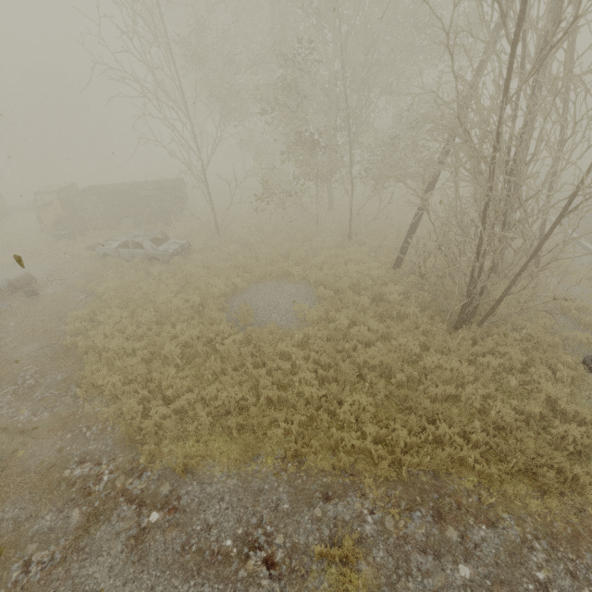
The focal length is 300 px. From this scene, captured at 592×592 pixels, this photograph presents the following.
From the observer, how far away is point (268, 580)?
14.3 ft

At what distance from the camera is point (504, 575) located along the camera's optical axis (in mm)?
4266

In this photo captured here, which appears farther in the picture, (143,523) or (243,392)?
(243,392)

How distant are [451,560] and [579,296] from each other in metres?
9.60

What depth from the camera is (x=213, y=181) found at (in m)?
28.8

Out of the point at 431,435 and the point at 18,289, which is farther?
the point at 18,289

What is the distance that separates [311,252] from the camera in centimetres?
1394

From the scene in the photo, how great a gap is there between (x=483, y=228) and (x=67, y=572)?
982 cm

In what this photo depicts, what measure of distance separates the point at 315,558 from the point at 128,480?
12.3ft

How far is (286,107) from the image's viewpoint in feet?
40.3

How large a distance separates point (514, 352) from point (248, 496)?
706 cm

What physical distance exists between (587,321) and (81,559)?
12538mm

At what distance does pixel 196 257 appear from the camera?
13.7 m

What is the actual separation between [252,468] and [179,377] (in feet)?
10.2

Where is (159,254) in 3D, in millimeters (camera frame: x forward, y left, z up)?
(13703, 6316, 1906)

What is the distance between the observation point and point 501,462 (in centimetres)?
559

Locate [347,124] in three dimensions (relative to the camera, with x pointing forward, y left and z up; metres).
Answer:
(12.55, -2.18, 7.28)

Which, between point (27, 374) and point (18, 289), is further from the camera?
point (18, 289)

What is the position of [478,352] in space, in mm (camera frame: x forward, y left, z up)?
(7746, -4781, -1489)

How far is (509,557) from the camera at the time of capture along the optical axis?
4.43 metres

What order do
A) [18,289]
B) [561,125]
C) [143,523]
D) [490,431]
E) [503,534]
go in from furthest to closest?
1. [18,289]
2. [561,125]
3. [490,431]
4. [143,523]
5. [503,534]

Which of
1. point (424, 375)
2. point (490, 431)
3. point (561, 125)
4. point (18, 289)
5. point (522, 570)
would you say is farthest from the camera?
point (18, 289)
